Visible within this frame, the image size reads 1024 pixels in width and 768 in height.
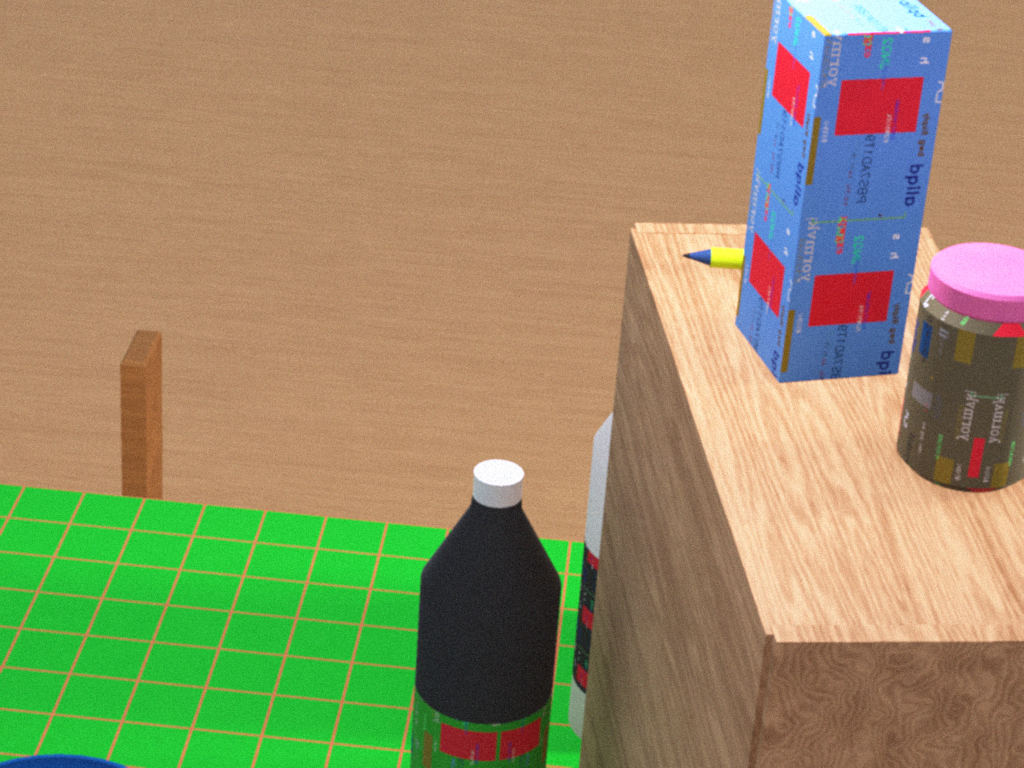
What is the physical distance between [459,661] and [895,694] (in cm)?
42.2

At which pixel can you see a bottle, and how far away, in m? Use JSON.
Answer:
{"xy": [486, 636], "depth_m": 1.475}

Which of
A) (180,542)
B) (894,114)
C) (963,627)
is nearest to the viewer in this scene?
(963,627)

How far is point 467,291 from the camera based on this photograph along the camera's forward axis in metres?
4.27

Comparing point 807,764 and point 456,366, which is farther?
point 456,366

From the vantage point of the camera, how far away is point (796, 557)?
3.831ft

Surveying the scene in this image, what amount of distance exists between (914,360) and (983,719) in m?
0.19

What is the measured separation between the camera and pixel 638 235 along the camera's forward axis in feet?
4.86

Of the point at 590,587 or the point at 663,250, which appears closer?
the point at 663,250

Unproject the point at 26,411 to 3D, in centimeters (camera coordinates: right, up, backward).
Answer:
(-76.1, -4.3, -380.0)

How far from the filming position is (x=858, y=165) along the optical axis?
1.27 meters

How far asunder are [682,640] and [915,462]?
16.8cm

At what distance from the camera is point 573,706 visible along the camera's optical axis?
1.76 meters

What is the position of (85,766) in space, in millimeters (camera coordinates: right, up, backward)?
(-284, -255, -1614)

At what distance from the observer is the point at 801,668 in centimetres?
111.1

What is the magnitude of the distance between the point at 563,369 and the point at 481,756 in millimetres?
2534

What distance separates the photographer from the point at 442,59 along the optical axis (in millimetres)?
5256

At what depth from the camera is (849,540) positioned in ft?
3.89
